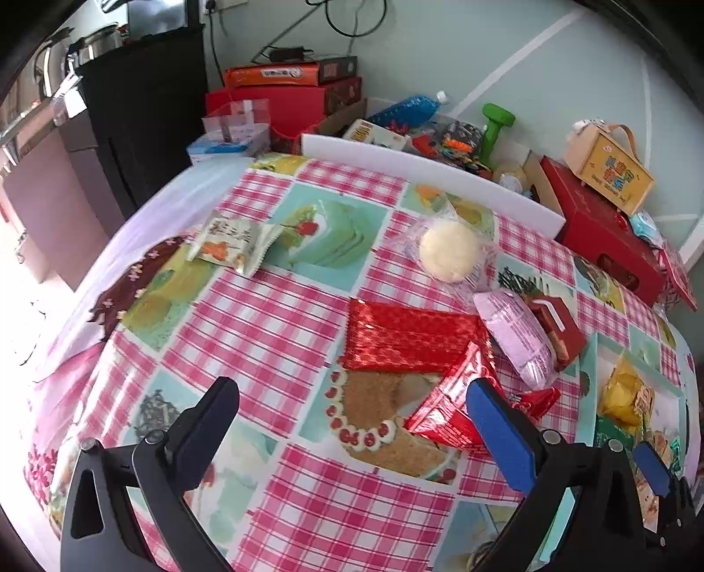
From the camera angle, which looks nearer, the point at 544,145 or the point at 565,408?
the point at 565,408

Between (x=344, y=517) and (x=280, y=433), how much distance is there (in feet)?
0.236

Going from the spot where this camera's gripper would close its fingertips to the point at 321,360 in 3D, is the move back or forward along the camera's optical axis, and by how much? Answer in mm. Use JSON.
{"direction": "forward", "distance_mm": 62}

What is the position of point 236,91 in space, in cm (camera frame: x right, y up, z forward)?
(-23.6, 43.6, 39.3)

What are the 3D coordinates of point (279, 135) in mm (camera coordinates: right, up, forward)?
(-142, 331, 449)

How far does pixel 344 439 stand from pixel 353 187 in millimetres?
255

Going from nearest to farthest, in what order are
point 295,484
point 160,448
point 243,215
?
point 160,448
point 295,484
point 243,215

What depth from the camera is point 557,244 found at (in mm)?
281

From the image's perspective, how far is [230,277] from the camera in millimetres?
229

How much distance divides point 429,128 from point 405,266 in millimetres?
403

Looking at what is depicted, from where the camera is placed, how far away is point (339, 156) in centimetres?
34.4

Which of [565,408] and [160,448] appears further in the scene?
[565,408]

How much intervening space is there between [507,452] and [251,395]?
0.162 meters

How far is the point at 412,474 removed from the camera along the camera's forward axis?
152mm

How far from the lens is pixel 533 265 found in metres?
0.257

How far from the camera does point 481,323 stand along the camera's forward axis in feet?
0.684

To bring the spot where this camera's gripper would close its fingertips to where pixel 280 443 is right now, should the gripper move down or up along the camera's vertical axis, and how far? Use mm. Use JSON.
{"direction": "down", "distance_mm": 59}

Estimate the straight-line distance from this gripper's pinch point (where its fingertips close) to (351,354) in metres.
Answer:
0.061

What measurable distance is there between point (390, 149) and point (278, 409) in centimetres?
33.1

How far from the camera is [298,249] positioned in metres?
0.252

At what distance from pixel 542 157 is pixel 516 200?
330 mm

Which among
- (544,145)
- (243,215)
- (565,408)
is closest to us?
(565,408)

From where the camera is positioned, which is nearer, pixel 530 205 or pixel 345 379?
pixel 345 379

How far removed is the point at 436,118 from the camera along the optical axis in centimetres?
46.6

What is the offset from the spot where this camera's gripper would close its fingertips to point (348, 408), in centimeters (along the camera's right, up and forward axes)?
(-0.1, -3.8, 4.5)

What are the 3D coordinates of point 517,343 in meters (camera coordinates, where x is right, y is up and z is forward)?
(0.129, -0.031, 0.179)

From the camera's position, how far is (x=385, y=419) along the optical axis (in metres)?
0.173
